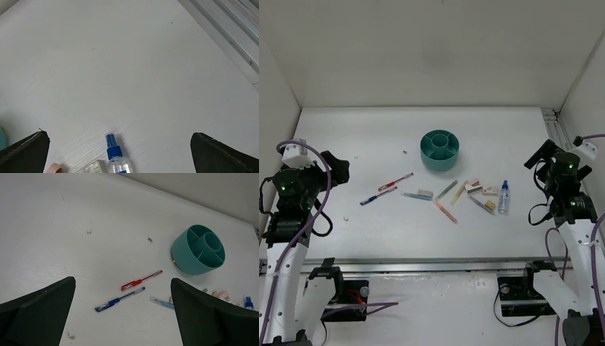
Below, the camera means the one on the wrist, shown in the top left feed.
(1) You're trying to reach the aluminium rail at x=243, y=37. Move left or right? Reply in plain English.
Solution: Going by the photo, right.
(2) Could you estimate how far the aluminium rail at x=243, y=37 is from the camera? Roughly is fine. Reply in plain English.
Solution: About 40 cm.
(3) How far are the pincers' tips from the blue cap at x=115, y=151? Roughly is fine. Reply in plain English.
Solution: Close to 23 cm.
